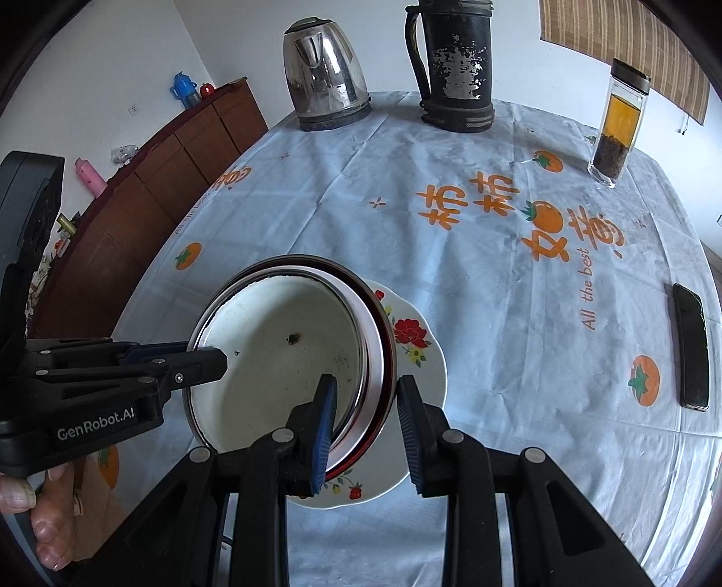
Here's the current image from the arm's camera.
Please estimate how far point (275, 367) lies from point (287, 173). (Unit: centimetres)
35.8 centimetres

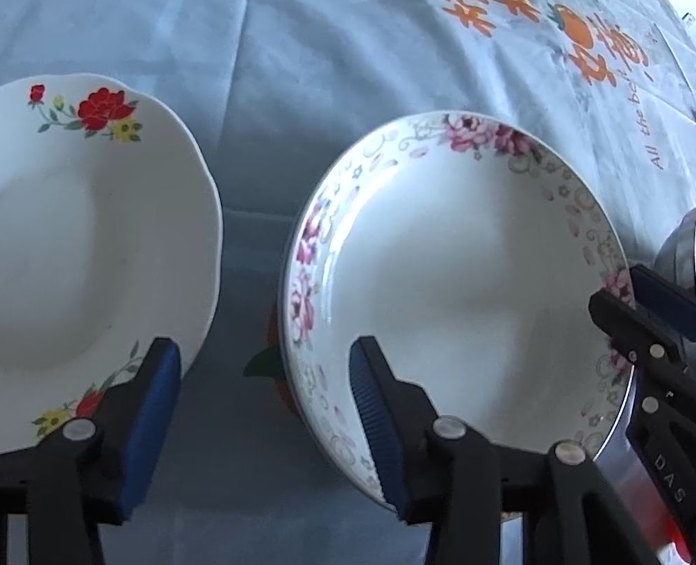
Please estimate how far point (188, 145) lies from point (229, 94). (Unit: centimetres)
6.1 centimetres

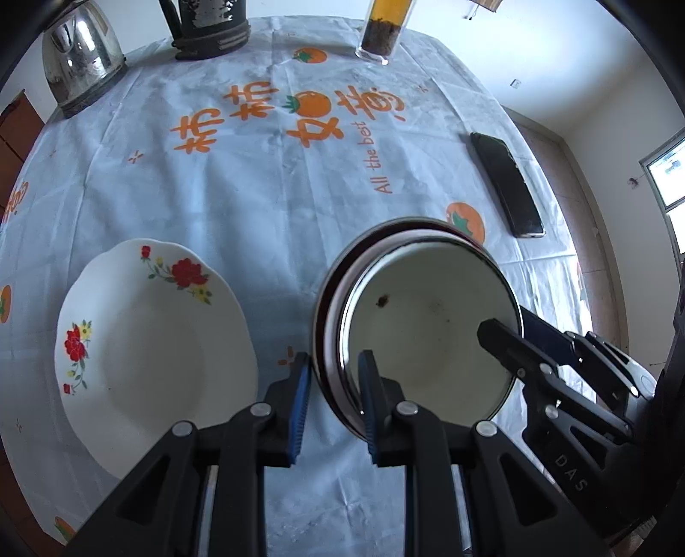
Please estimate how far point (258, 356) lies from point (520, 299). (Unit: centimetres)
26.9 centimetres

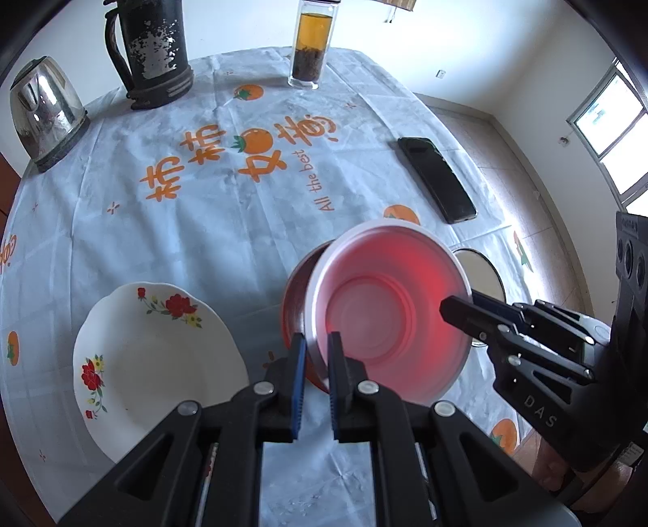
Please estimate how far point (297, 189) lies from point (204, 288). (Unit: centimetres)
15.2 centimetres

